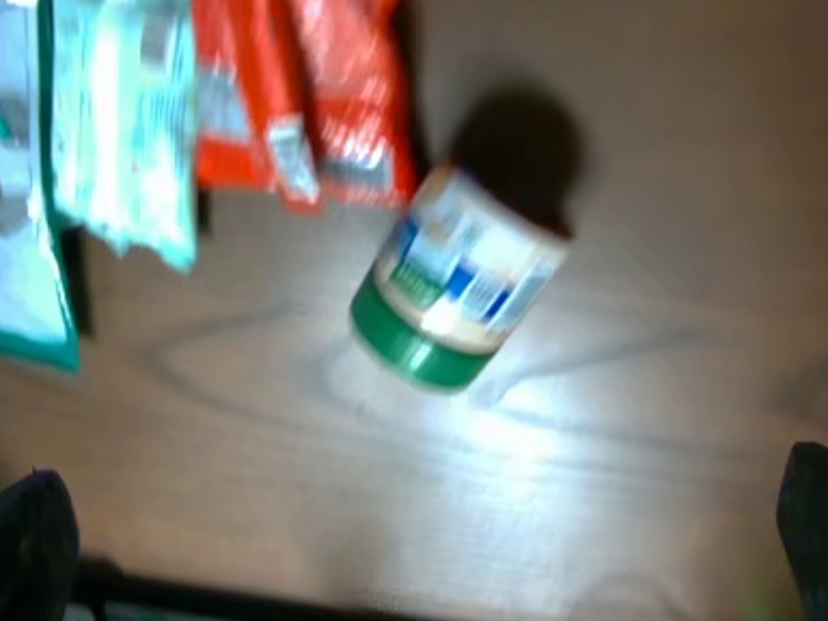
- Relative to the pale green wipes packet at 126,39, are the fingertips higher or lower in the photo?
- lower
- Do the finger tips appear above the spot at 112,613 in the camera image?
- yes
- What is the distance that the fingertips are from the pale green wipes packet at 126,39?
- about 28.3 cm
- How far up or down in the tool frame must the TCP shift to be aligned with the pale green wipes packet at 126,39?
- up by 3.2 cm
